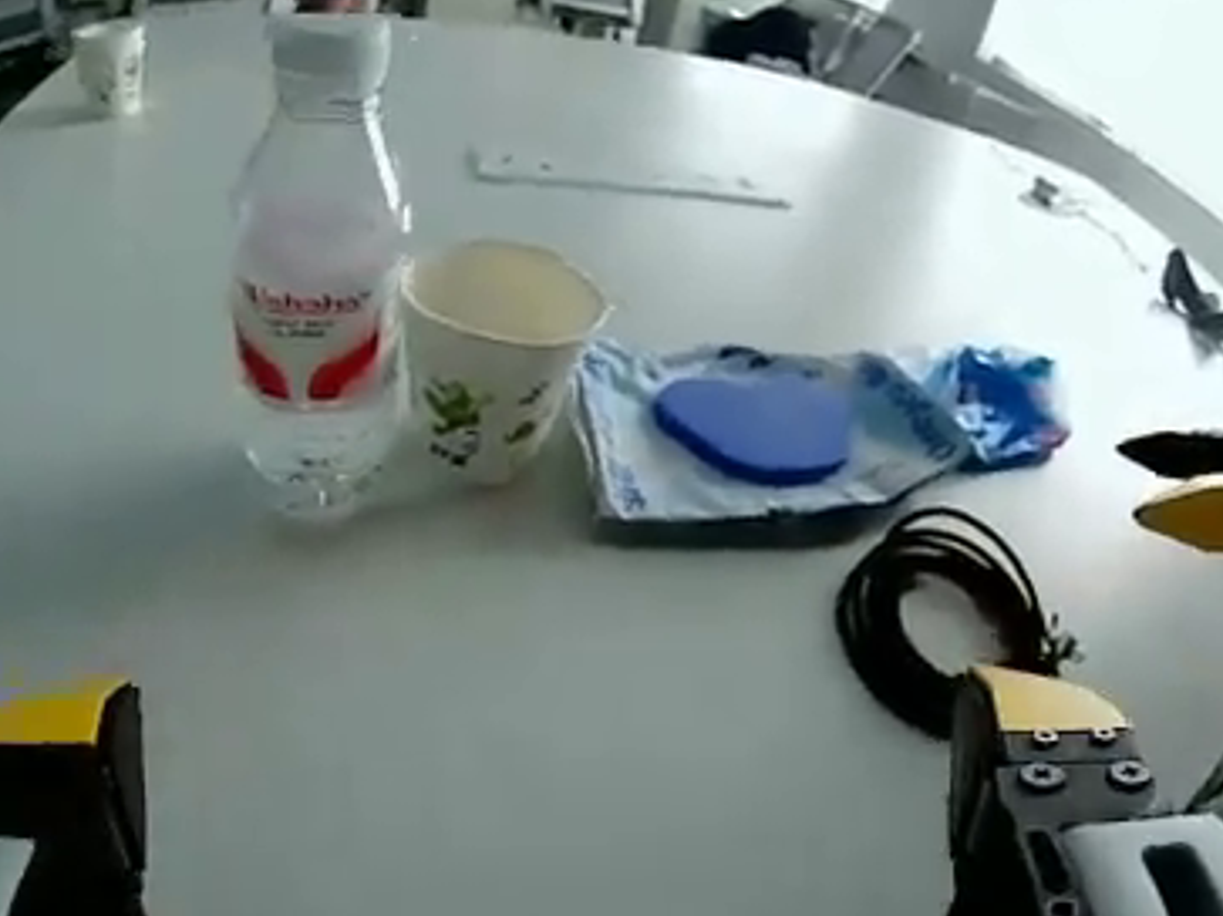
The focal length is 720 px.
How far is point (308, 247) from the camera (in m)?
0.187
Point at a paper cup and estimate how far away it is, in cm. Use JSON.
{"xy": [480, 348], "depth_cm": 23.3}
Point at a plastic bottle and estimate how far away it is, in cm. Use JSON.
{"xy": [325, 220], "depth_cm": 18.6}
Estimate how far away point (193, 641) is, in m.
0.209
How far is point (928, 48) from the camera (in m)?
2.353
